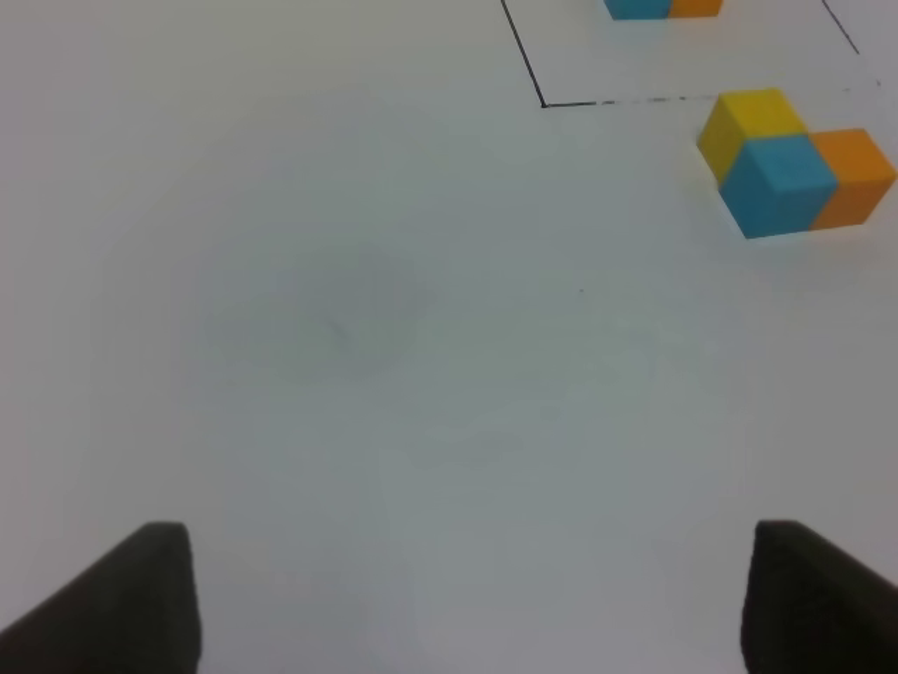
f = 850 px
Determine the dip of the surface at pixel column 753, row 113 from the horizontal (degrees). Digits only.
4
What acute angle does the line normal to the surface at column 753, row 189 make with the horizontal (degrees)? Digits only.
4
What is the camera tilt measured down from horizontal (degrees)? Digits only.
54
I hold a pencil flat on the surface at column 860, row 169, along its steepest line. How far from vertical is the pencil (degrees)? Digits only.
83
